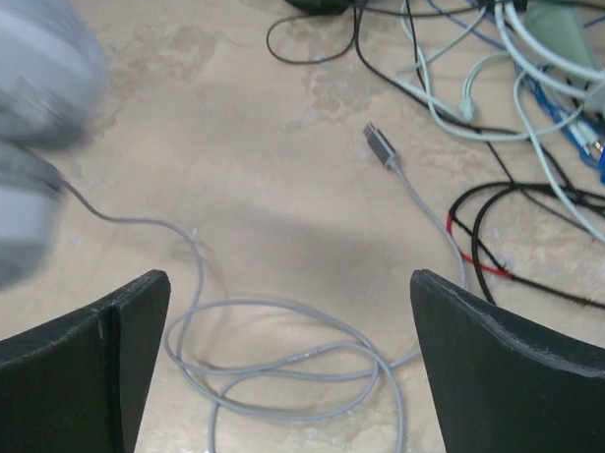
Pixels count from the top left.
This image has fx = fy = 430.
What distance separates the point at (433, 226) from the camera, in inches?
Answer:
Maybe 14.7 inches.
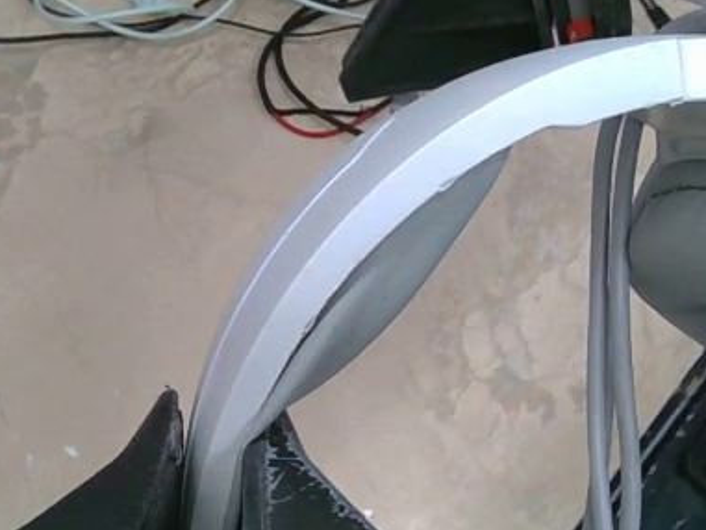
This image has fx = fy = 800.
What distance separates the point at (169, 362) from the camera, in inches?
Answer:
Maybe 17.1 inches.
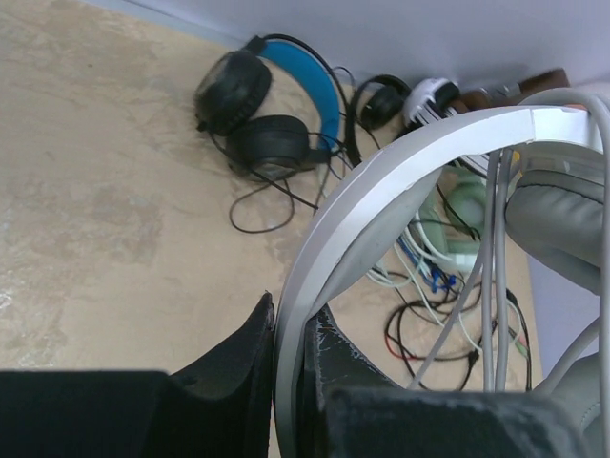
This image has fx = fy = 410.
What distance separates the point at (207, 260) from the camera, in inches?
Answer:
Maybe 19.1 inches.
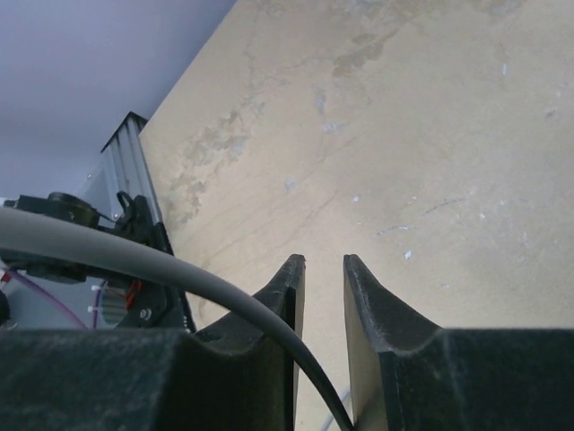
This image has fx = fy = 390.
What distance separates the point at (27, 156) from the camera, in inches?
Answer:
Maybe 27.1 inches.
